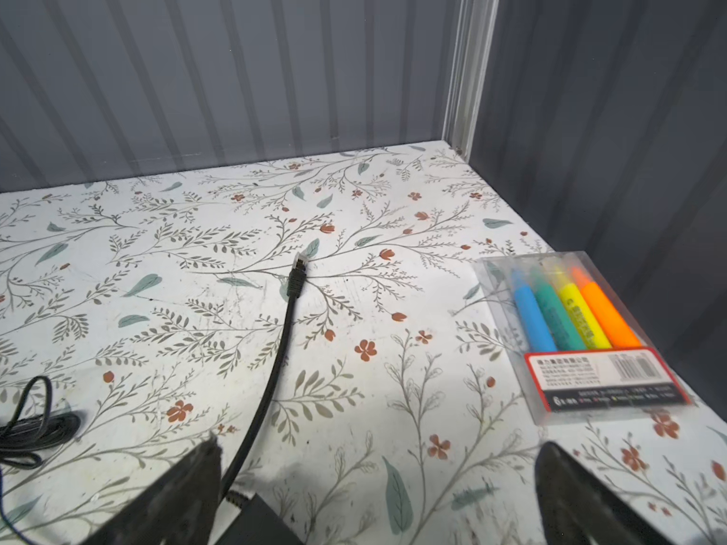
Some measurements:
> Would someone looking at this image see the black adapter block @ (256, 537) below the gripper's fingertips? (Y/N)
Y.
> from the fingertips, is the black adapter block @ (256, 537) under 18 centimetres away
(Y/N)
Y.
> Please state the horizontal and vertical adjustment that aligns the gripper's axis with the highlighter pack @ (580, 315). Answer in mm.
154 millimetres to the right, then 44 millimetres down.
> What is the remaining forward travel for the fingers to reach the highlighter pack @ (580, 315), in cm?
13.9 centimetres.
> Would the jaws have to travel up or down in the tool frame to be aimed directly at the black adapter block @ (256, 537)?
Down.
